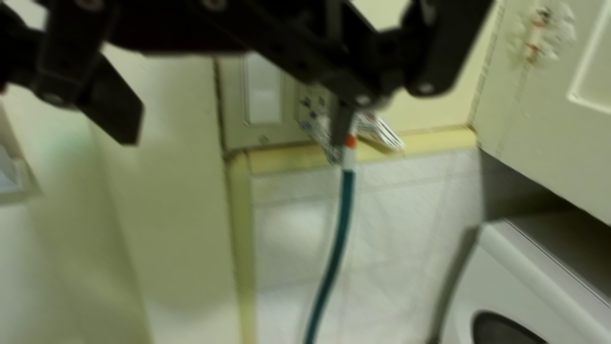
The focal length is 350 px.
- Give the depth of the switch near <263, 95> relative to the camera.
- Approximately 29.0 centimetres
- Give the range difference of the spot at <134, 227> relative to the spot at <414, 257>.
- Approximately -13.1 centimetres
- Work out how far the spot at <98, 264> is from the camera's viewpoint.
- Approximately 43.6 centimetres
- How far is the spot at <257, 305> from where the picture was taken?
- Approximately 38.8 centimetres
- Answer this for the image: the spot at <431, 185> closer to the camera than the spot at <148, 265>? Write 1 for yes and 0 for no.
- 0
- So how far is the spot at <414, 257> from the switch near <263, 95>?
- Approximately 27.9 centimetres
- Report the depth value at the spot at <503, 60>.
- Approximately 33.5 centimetres
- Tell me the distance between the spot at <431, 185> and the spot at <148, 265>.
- Approximately 29.7 centimetres
